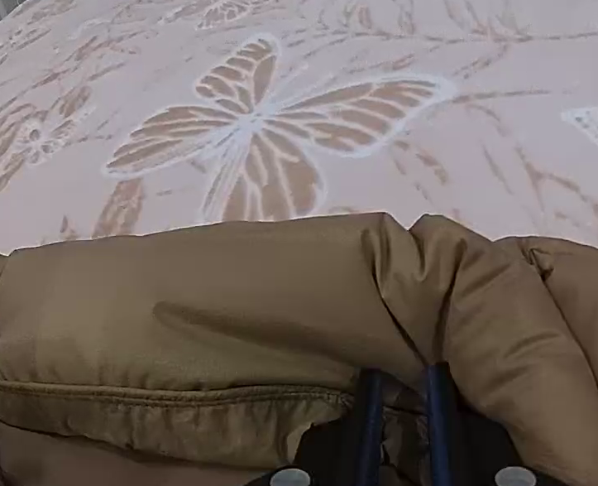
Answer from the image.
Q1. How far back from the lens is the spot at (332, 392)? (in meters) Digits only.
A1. 0.108

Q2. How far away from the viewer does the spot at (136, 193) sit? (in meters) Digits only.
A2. 0.205

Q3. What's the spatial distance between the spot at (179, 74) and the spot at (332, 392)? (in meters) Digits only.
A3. 0.225

